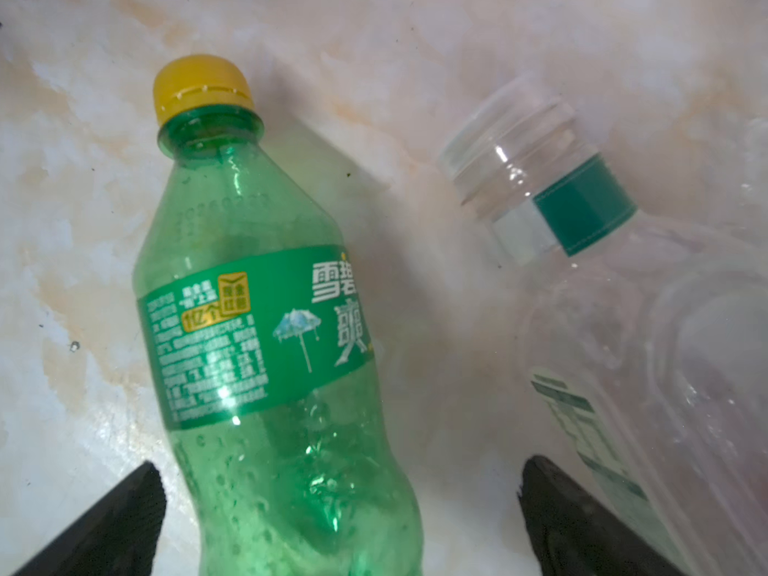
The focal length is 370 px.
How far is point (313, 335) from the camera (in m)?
0.088
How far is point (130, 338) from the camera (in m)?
0.142
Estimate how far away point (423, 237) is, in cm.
14.7
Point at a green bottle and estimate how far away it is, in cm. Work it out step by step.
Position in the image: (248, 303)
Opposite edges: (151, 368), (364, 322)
Span in the image = √((364 - 151)² + (368 - 322)²) = 218 px
Real span ≈ 5.4 cm
Distance = focal length × real span / span in the image = 370 × 5.4 / 218 = 9.2 cm
